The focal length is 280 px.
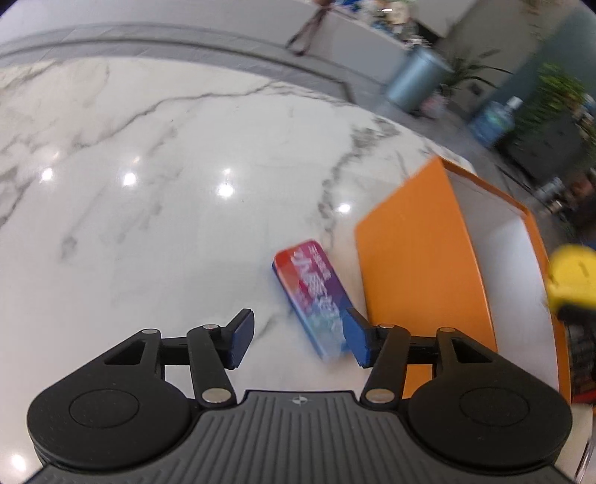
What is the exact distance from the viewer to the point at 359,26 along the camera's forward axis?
1080mm

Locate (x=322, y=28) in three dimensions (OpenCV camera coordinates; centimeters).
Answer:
(12.1, -114.4, 109.8)

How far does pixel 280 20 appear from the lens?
1.04 metres

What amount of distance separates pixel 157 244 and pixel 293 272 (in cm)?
10.4

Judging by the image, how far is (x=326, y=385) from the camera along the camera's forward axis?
0.19 meters

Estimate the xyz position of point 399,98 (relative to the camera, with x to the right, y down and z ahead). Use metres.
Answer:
(0.570, -0.859, 1.340)

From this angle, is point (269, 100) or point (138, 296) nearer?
point (138, 296)

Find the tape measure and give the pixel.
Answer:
(572, 277)

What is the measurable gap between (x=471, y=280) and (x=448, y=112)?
7.554 ft

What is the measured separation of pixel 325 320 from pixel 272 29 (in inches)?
58.15

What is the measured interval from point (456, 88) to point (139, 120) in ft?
7.73

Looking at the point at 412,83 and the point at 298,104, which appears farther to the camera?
the point at 412,83

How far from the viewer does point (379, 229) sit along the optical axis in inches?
9.18

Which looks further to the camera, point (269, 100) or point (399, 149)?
point (399, 149)

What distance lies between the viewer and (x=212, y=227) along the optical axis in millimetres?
210

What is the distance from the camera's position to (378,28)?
1.15 m

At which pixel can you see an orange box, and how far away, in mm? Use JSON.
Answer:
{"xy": [417, 268], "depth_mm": 187}

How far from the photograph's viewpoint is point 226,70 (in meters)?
0.30

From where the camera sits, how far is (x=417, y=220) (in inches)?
7.55
